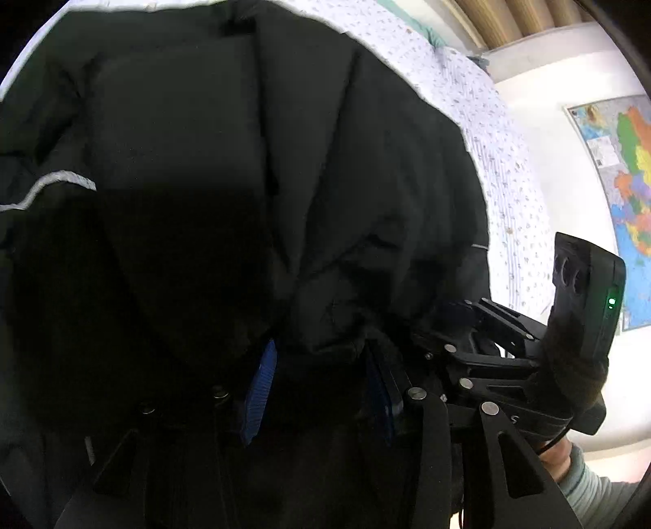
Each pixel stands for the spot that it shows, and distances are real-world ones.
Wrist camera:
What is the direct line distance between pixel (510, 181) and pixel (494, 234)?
roughly 9.0 inches
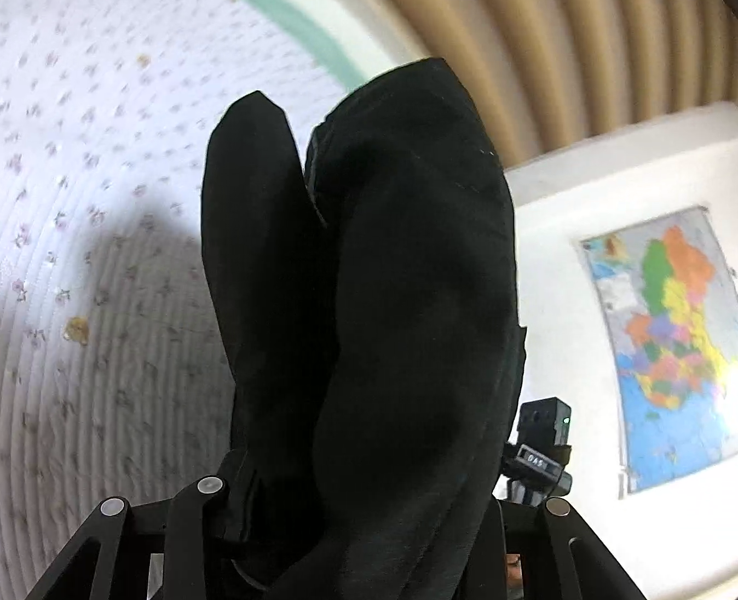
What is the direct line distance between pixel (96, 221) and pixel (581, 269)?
roughly 52.1 inches
